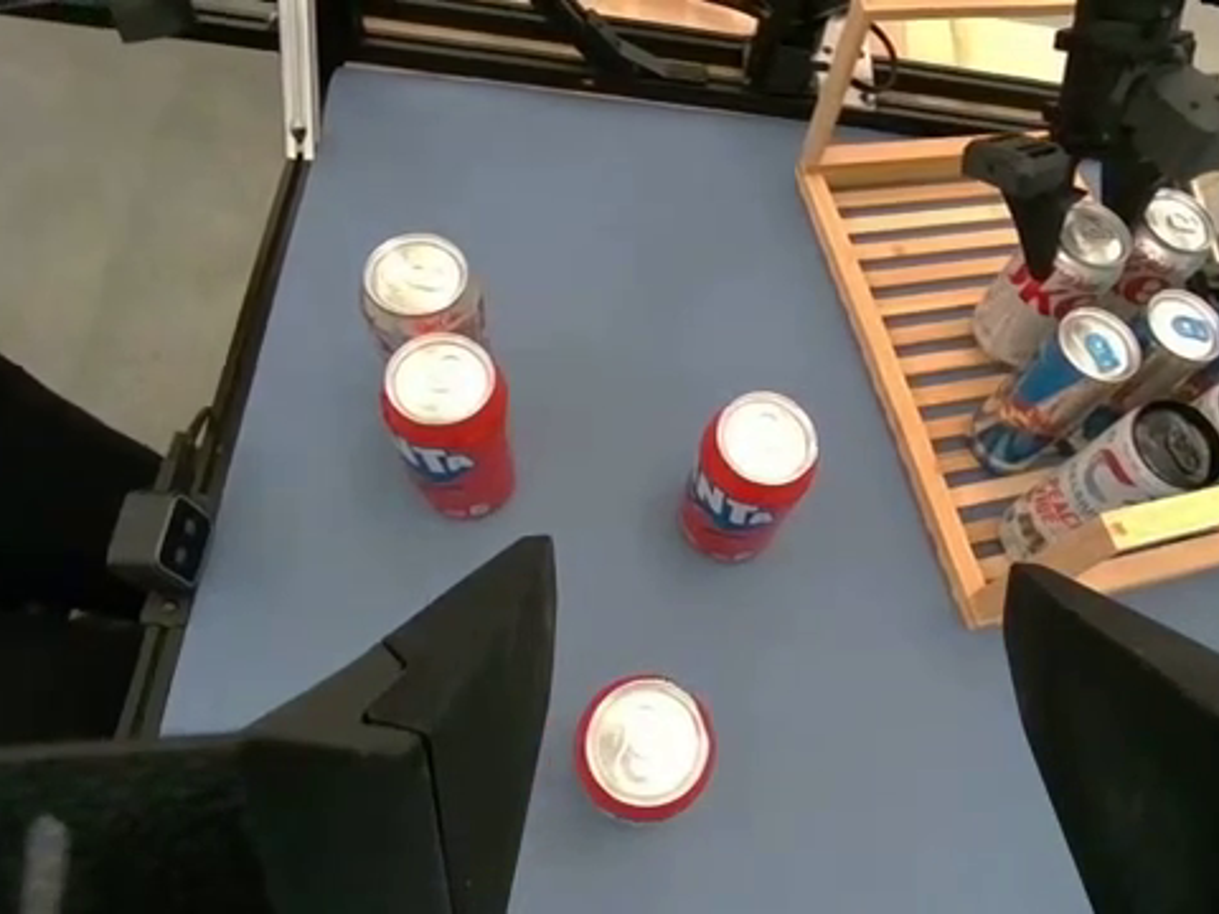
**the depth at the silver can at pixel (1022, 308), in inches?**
22.4 inches

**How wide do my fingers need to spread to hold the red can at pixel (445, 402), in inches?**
2.2 inches

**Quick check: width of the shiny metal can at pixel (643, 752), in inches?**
2.4 inches

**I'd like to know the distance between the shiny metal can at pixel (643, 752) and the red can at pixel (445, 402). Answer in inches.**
7.7 inches

